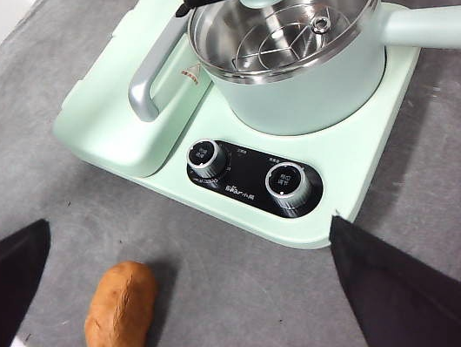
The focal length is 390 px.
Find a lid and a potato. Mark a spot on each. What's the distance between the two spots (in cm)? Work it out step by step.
Lid: pixel (245, 45), depth ≈ 36.1 cm
Potato: pixel (119, 316), depth ≈ 34.7 cm
Offset across the image ≈ 26.7 cm
Depth offset = 36.1 - 34.7 = 1.4 cm
Straight-line distance = sqrt(offset across the image^2 + depth offset^2) = sqrt(26.7^2 + 1.4^2) = 26.7 cm
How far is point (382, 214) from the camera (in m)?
0.338
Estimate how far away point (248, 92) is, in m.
0.317
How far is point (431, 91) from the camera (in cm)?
37.6
